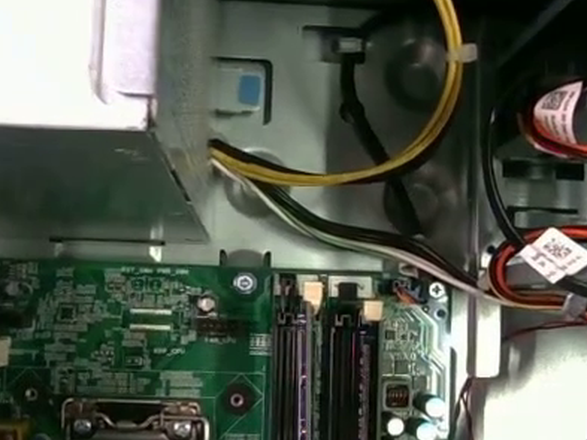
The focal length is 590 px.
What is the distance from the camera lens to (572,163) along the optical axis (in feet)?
0.803

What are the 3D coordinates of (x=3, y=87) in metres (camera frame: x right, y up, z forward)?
(-0.040, 0.018, 0.081)

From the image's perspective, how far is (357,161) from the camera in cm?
24.3

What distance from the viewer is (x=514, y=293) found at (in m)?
0.211

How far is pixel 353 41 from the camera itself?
245mm

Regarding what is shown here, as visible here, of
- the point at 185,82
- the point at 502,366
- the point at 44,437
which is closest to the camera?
the point at 185,82

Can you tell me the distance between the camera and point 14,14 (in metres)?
0.083

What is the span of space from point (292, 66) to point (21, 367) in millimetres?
157

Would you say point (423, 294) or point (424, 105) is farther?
point (424, 105)

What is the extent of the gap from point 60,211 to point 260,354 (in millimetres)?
95

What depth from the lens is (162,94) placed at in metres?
0.089

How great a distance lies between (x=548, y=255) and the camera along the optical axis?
0.159 meters

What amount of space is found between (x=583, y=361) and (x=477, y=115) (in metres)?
0.111

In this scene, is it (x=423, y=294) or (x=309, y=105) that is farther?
(x=309, y=105)

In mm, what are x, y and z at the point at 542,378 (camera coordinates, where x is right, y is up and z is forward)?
(103, -66, 243)

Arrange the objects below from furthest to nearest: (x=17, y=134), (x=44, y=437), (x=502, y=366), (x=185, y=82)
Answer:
(x=502, y=366)
(x=44, y=437)
(x=185, y=82)
(x=17, y=134)

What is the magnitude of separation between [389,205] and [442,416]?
8.5 centimetres

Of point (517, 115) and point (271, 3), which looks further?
point (271, 3)

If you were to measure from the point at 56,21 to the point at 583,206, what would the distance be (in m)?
0.220

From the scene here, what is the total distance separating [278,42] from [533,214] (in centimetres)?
12.4

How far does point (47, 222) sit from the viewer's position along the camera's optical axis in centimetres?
18.3

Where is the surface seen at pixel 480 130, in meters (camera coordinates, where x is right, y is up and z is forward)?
(0.075, 0.036, 0.245)

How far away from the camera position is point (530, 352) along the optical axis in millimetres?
244
